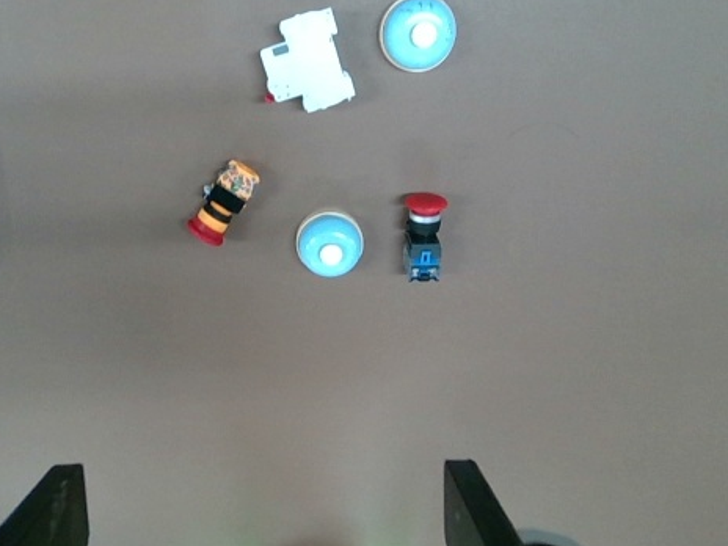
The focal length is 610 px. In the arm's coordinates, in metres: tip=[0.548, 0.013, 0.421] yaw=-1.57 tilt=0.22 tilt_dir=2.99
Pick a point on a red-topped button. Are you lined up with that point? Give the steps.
Red-topped button: pixel (424, 203)
Where the gripper would land: (303, 167)
Offset right in the image: about 0.110 m
Offset up in the image: about -0.028 m
Image right, in the arm's axes = (cos(yaw), sin(yaw)) = (cos(-1.57), sin(-1.57)) = (0.001, -1.000)
Image up, in the arm's axes = (-sin(yaw), cos(yaw)) = (1.000, 0.001)
Move = offset right * image right + offset up * image up = 0.110 * (0.001, -1.000) + (-0.028) * (1.000, 0.001) = (-0.028, -0.110) m
New position = tip + move = (0.548, 0.013) + (-0.028, -0.110) = (0.520, -0.097) m
Distance to move = sqrt((-0.028)^2 + (-0.110)^2) = 0.114 m
Lined up (within 0.02 m)? 0.114 >= 0.02, so no
